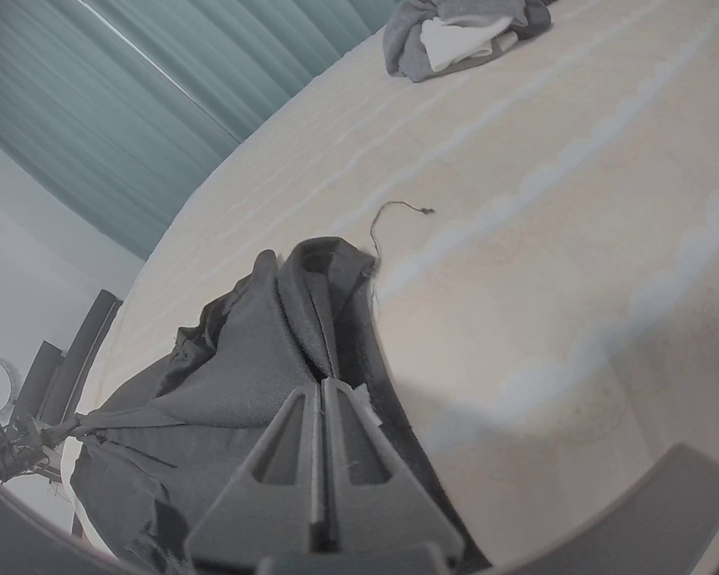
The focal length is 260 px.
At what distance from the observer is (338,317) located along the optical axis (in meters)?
0.14

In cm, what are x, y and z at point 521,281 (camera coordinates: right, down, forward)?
(6.8, -0.1, 10.2)

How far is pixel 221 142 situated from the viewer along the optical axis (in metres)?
1.34

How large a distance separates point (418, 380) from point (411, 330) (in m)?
0.02

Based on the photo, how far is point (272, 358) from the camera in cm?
13.2

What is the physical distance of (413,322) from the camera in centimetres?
12.3

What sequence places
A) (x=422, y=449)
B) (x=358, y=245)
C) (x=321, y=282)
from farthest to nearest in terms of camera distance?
(x=358, y=245) > (x=321, y=282) > (x=422, y=449)

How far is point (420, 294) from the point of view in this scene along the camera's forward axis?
128 millimetres

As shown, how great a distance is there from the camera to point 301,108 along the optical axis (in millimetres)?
589

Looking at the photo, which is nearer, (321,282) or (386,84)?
(321,282)

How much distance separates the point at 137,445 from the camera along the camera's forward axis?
0.18m

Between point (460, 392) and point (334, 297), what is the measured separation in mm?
78

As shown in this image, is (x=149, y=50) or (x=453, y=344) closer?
(x=453, y=344)

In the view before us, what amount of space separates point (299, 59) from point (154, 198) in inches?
60.64

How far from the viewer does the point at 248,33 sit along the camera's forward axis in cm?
86.9

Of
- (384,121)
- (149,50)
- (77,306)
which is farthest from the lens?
(77,306)

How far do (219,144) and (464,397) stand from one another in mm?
1827

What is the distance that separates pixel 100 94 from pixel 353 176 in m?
2.05

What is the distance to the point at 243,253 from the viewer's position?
27.8 centimetres

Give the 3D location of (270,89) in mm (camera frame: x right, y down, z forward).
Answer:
(-466, -1105, 1138)

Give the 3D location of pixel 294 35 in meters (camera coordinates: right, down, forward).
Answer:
(-0.285, -1.293, 0.929)

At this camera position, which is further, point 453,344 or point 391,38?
point 391,38

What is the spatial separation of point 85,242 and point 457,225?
2.76 meters
